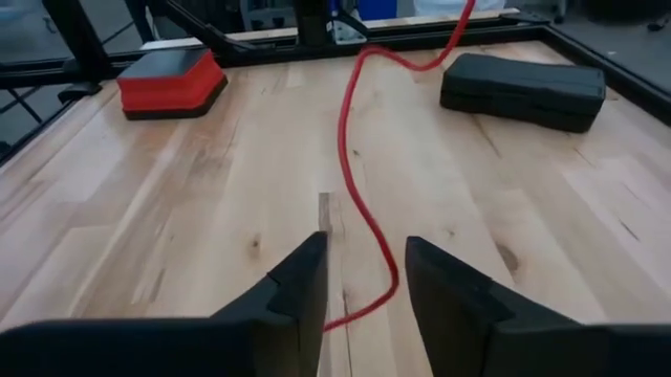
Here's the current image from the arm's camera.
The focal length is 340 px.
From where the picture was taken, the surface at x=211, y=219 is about 29.4 centimetres away.
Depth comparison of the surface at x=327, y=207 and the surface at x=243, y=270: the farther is the surface at x=327, y=207.
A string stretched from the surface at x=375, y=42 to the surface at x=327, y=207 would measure 36.2 centimetres.
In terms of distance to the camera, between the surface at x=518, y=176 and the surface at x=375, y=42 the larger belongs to the surface at x=375, y=42.
